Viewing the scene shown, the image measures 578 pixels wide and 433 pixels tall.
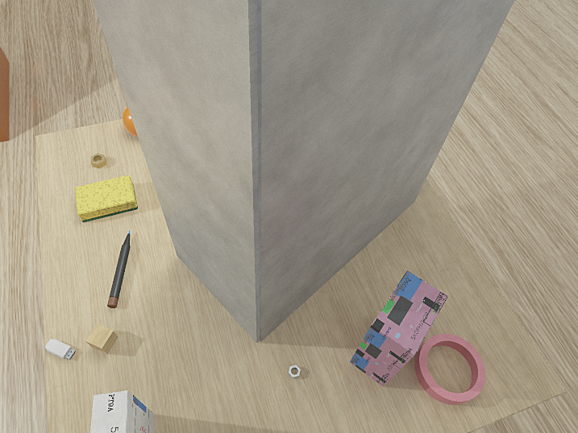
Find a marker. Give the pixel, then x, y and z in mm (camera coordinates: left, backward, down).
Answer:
[119,273], at (279, -728, 94)

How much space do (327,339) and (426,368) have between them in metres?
0.151

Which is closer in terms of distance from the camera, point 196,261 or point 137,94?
point 137,94

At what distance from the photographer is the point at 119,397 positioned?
0.499 metres

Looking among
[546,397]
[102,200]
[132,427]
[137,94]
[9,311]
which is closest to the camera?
[137,94]

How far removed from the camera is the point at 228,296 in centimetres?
65.1

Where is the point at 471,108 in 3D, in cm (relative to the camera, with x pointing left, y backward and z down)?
(-84.3, -204.3, -50.2)

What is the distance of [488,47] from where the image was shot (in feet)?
1.846

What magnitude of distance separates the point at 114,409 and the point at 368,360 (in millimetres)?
335

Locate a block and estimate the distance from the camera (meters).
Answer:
(101,339), 0.653 meters

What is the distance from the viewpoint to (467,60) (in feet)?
1.755

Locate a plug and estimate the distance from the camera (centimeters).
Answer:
(60, 348), 66.1 centimeters

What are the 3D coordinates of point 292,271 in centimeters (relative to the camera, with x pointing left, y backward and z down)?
(-0.4, -57.2, 7.1)

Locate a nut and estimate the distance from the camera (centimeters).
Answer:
[98, 158], 87.0 centimeters

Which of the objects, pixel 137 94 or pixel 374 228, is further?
pixel 374 228

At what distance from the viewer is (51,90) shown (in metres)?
1.966

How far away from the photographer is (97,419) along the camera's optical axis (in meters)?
0.485

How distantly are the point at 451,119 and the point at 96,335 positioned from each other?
616 millimetres

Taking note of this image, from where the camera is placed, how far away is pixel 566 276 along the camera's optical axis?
158.0 centimetres

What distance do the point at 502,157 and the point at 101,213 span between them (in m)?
1.675

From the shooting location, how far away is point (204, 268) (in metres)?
0.663
